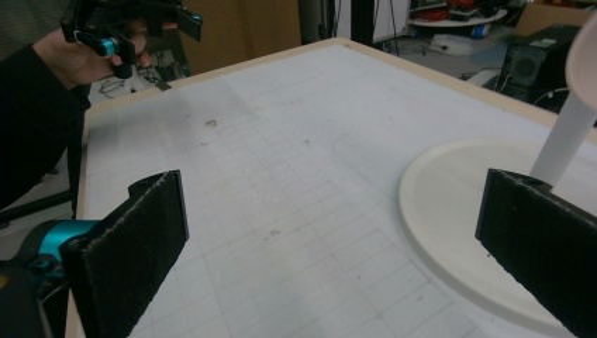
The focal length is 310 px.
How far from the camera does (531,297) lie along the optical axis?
0.198 meters

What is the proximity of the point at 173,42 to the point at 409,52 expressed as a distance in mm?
1770

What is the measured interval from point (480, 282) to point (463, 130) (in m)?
0.215

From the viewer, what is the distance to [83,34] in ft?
1.026

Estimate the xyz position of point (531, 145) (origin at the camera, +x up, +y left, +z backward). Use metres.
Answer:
(0.025, -0.245, -0.317)

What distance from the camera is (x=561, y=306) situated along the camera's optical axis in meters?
0.067

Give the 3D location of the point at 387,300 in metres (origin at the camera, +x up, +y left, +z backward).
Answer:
(-0.093, -0.064, -0.216)

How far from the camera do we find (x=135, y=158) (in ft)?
1.302

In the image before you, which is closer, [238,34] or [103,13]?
[103,13]

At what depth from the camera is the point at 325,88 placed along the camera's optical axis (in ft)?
1.657

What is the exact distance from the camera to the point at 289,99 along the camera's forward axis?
1.589 feet

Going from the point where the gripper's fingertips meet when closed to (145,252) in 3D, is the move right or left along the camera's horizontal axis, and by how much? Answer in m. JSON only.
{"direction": "left", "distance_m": 0.043}

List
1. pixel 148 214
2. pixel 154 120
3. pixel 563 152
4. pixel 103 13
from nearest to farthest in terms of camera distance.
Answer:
pixel 148 214 → pixel 563 152 → pixel 103 13 → pixel 154 120

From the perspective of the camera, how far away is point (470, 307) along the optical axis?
0.207 metres

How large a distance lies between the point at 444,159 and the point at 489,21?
108.30 inches

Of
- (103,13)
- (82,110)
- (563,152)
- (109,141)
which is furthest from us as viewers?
(109,141)

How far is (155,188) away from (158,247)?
1.4cm

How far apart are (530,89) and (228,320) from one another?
65.06 inches

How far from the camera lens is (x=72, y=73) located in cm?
37.6

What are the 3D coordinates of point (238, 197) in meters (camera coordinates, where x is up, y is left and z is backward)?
(-0.029, 0.061, -0.317)

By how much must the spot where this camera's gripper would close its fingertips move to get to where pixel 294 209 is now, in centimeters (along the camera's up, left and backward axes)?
(-3.0, 1.1, -18.4)

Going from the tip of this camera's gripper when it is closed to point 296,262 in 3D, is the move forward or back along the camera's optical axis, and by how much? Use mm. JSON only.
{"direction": "forward", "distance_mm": 136}

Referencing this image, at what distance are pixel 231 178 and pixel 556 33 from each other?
174.7 centimetres

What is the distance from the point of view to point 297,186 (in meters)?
0.321

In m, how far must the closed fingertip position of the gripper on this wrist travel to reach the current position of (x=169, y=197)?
0.053

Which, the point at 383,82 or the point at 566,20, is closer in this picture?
the point at 383,82

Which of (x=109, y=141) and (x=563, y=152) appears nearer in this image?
(x=563, y=152)
